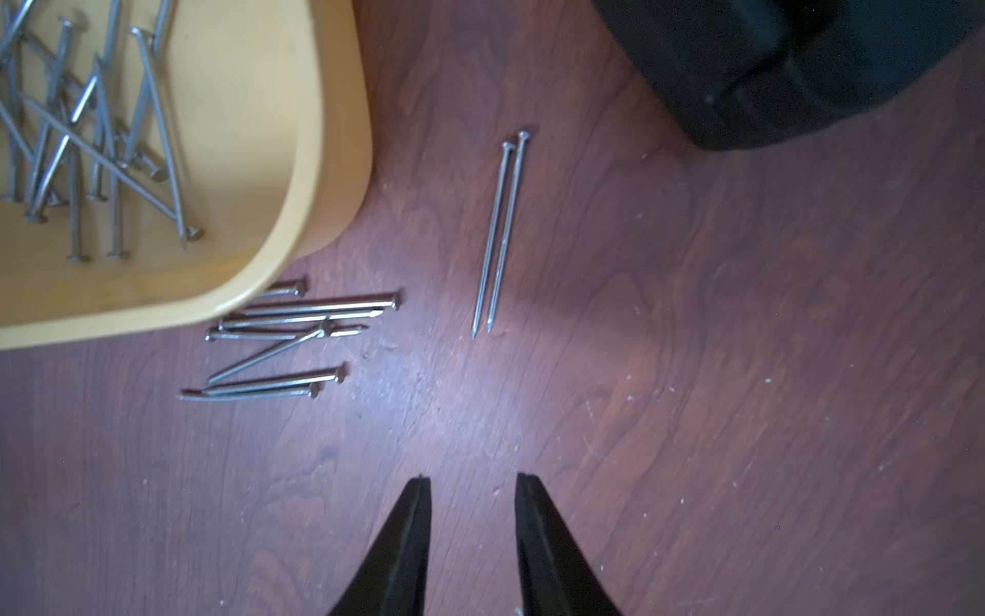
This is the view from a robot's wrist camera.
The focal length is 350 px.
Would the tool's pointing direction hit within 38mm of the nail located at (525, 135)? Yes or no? no
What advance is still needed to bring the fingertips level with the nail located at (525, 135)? about 8.3cm
